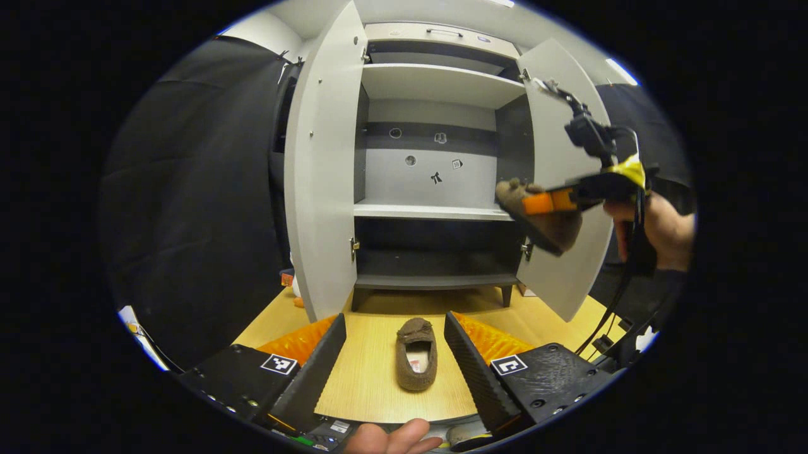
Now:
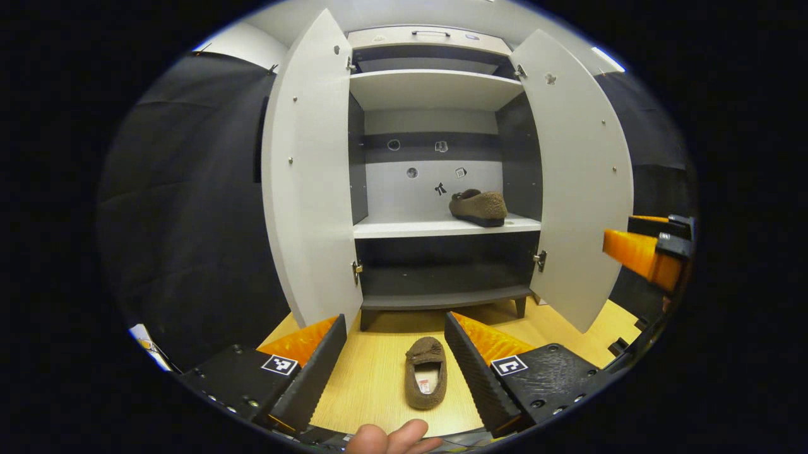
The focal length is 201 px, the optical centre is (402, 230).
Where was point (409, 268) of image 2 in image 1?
[401, 251]
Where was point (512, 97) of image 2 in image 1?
[513, 98]
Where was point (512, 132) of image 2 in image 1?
[510, 130]
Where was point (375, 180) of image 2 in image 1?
[375, 164]
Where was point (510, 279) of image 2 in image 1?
[497, 267]
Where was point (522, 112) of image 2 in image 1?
[522, 113]
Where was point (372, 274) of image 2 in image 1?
[366, 252]
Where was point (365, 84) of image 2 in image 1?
[375, 74]
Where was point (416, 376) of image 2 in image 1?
[408, 355]
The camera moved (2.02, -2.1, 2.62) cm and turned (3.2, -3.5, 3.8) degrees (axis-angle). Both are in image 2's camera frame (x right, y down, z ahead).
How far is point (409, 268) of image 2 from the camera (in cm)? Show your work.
Match in image 1: (401, 251)
Lens distortion: small
Corrected for the turn = (401, 251) rotated by (-3.2, 3.5, -3.8) degrees = (415, 262)
Parallax in x = 415 - 409 = 6 px, too small to triangulate
Depth by eye ≈ 60.9 cm
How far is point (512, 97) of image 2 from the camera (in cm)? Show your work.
Match in image 1: (513, 98)
Lens distortion: too large to triangulate
Depth by eye ≈ 41.7 cm
